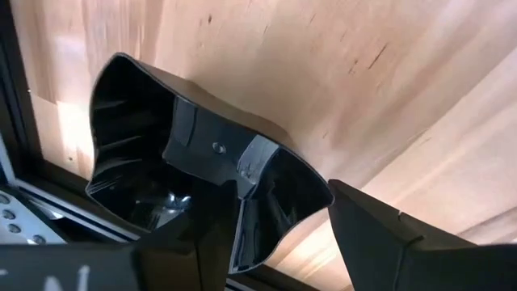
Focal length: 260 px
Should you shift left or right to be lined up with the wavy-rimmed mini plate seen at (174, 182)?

Left.

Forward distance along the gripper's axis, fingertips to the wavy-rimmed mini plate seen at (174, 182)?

Roughly 1.2 in.

